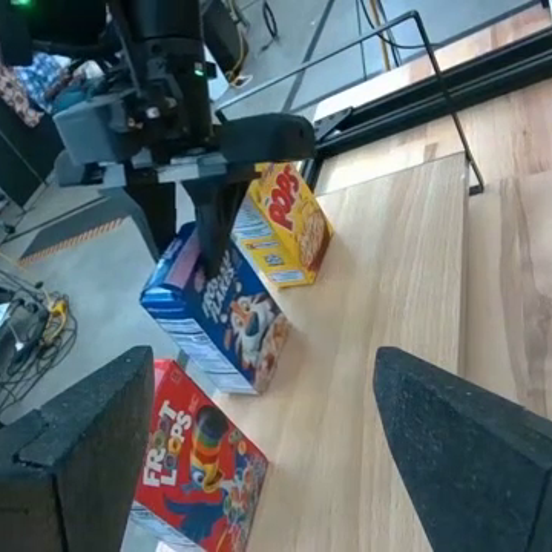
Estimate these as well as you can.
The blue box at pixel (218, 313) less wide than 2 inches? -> No.
